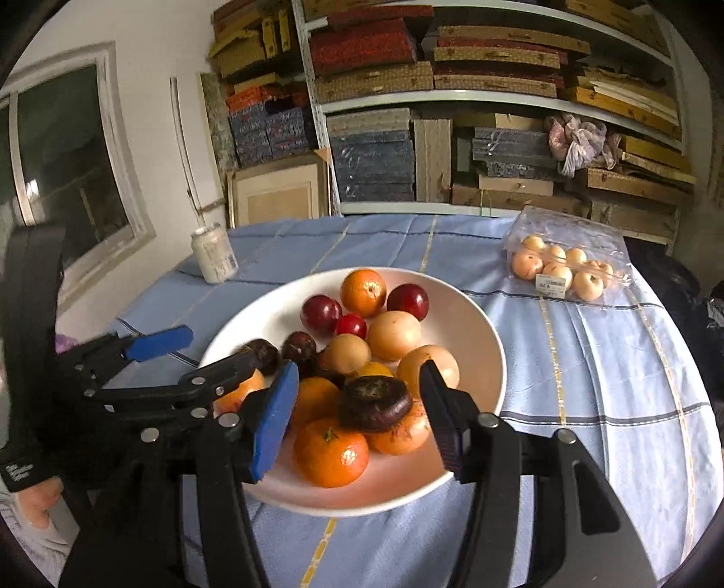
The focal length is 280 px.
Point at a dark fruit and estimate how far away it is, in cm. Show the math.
Pixel: (375, 403)
Edge pixels: (338, 405), (412, 405)
Apparent span = 412 - 338 = 74 px
Real span ≈ 4.1 cm
Depth = focal length * real span / apparent span = 280 * 4.1 / 74 = 15.5 cm
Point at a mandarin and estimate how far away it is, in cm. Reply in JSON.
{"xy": [331, 452], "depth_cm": 13.7}
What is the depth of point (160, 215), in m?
1.100
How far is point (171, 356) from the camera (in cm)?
28.8
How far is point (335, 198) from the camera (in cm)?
131.1
